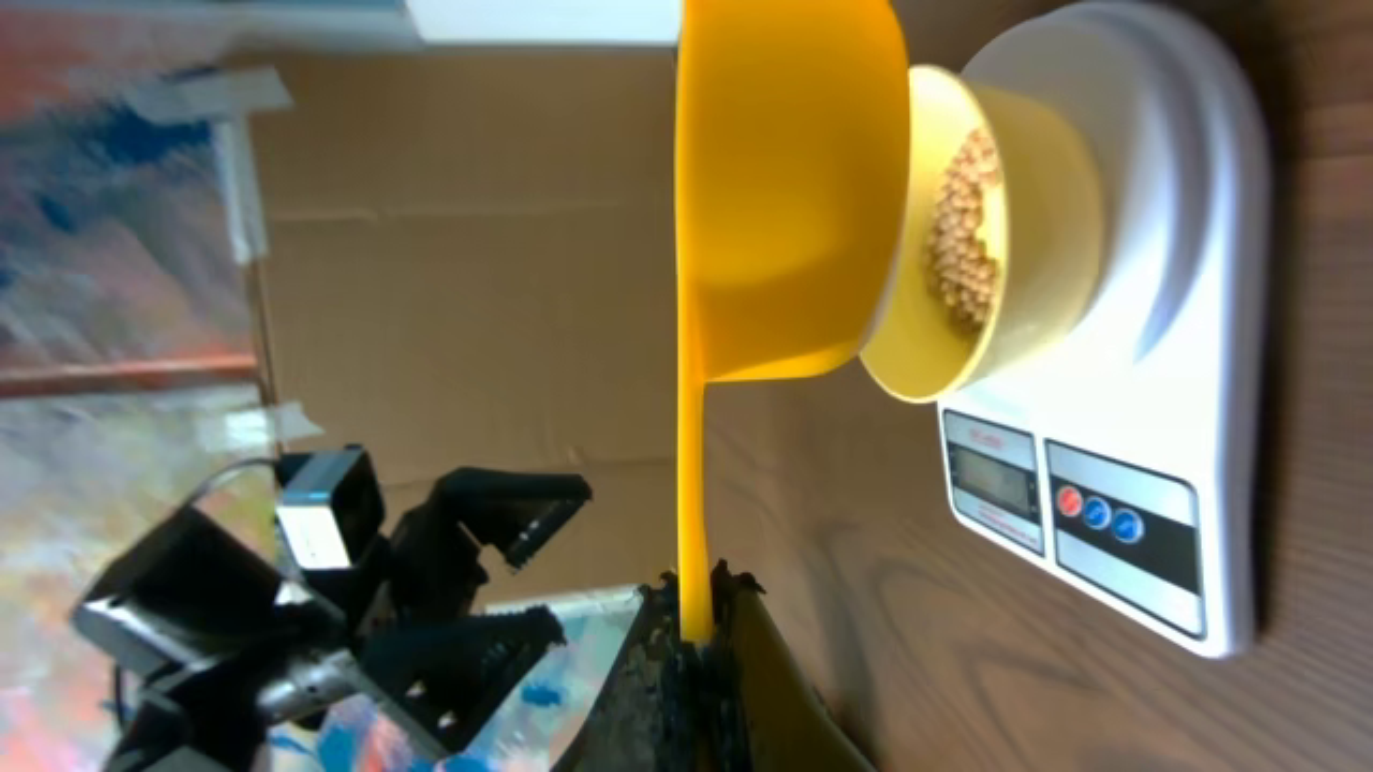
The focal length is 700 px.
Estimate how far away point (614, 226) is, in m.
1.022
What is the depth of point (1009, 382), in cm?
28.6
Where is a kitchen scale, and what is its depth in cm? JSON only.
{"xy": [1099, 440], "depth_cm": 25.0}
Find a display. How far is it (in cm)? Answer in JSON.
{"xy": [990, 479], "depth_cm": 32.2}
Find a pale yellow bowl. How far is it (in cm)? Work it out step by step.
Pixel: (1041, 228)
Edge pixels: (967, 385), (1017, 95)
Apparent size = √((1017 − 967)² + (385 − 95)²) = 294 px
True size ≈ 9.2 cm
Depth = focal length × true size / apparent size = 700 × 9.2 / 294 = 21.9 cm
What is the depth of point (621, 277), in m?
1.033
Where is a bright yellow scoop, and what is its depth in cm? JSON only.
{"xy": [794, 95], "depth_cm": 9.6}
